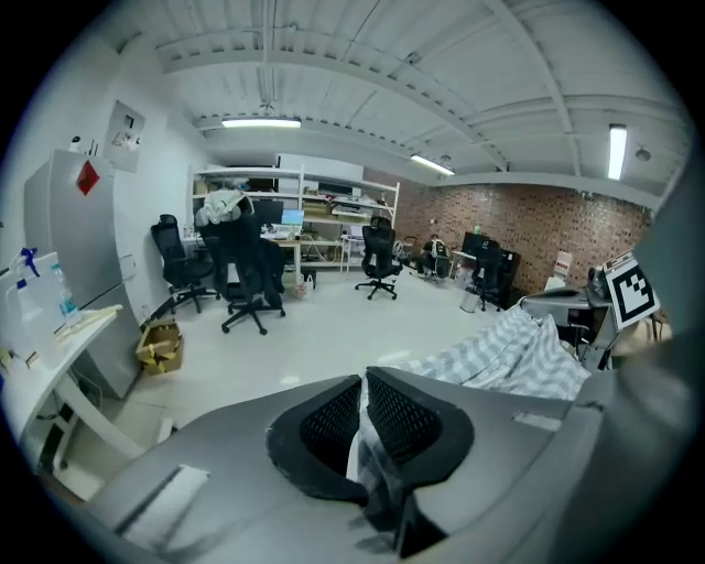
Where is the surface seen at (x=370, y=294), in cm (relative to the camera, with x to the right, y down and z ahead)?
(20.6, 12.2, 230.2)

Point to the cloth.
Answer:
(518, 354)

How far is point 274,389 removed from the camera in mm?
930

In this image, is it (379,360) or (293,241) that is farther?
(293,241)

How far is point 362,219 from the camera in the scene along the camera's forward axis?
9.876ft

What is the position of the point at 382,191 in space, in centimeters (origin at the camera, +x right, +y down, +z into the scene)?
(59.0, -209.2, 332.7)

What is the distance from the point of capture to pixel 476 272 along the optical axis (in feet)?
7.872

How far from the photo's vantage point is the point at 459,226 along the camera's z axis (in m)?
3.517

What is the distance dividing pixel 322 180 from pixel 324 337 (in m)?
2.849

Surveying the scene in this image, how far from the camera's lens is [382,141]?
106.54 inches

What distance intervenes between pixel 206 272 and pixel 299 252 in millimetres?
1164

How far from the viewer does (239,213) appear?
963mm

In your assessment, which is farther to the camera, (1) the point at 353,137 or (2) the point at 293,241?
(1) the point at 353,137

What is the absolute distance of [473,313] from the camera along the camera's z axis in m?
2.224

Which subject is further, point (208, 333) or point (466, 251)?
point (466, 251)

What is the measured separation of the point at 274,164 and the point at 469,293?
523.5 centimetres

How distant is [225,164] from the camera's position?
2.989m

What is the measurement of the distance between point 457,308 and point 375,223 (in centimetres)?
178.4
